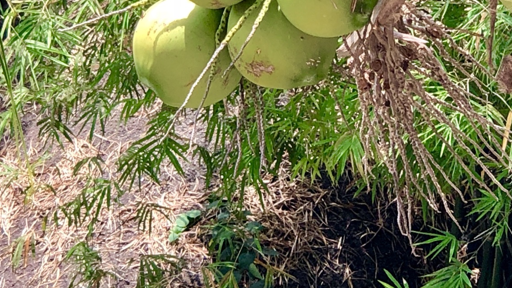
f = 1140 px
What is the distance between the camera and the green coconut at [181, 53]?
206 cm.

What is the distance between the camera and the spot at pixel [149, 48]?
208 cm.

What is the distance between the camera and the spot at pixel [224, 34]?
207 cm.

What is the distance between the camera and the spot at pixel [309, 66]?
206 cm.

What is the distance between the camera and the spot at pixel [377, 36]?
221 cm.

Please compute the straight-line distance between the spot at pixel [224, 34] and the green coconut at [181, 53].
8 cm.

